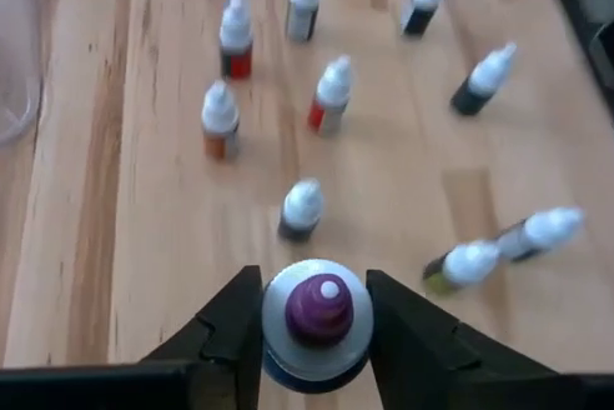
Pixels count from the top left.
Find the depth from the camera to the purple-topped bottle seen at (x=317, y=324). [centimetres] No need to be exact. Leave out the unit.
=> 8
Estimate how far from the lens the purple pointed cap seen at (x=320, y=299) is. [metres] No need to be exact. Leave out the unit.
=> 0.08
